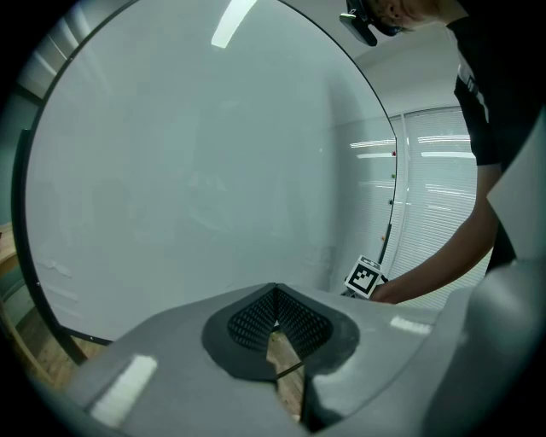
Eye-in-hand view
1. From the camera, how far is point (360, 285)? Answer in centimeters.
22.5 cm
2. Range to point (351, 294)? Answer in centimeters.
24.1 cm
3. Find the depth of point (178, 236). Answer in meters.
0.199 m
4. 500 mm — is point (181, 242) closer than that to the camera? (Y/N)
Y
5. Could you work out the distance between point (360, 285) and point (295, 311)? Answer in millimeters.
240 mm
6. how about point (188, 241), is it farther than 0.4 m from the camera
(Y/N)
N
